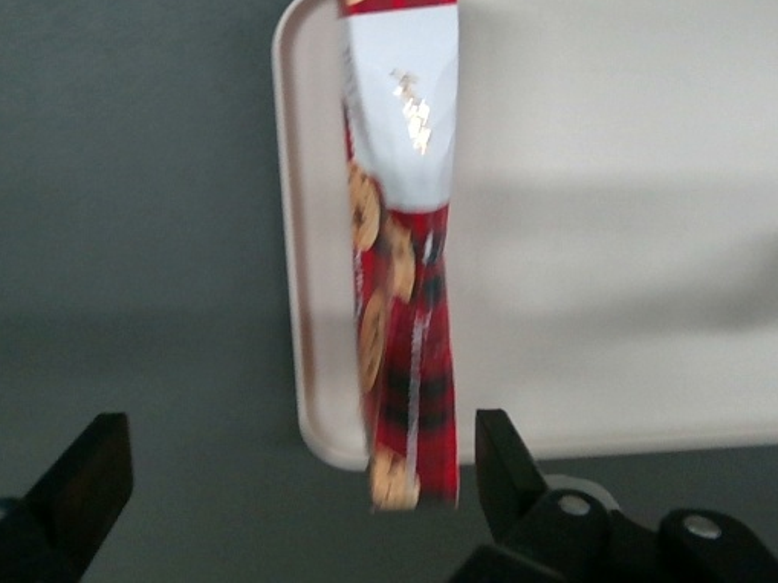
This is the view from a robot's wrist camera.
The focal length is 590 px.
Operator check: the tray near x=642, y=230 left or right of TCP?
right

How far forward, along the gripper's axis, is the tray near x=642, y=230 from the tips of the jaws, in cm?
16.6

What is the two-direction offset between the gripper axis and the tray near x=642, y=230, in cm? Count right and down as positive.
(17.8, -2.2)

